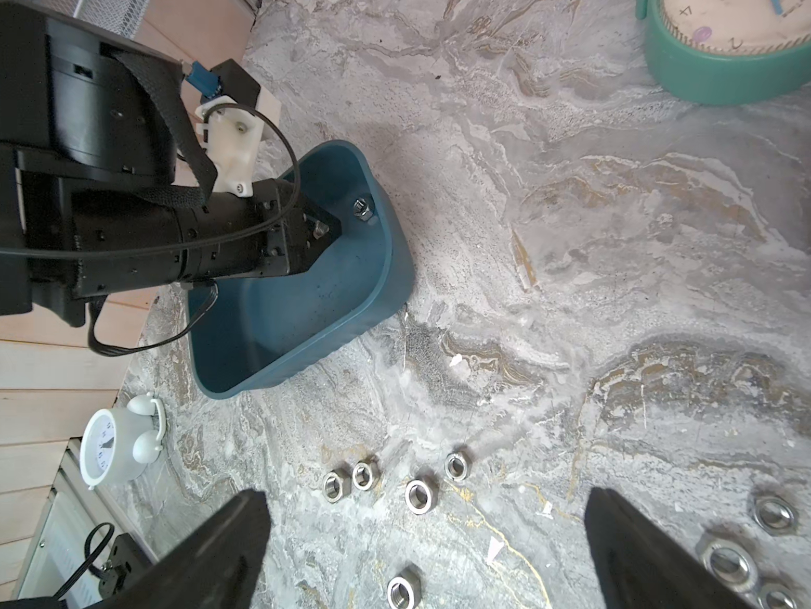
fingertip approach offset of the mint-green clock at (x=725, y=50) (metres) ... 0.205
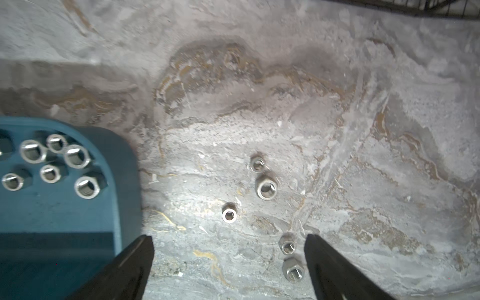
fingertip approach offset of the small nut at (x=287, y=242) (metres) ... 0.075
